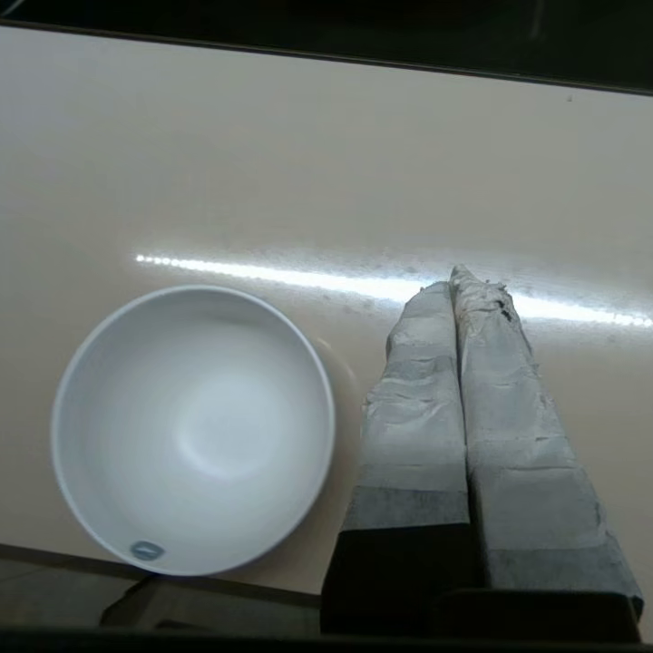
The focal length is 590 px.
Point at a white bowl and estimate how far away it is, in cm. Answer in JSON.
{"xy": [191, 409], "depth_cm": 28.5}
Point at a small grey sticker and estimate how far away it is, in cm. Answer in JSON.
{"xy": [147, 551], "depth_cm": 23.4}
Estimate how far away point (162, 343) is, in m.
0.27
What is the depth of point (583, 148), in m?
0.31
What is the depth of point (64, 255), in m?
0.31
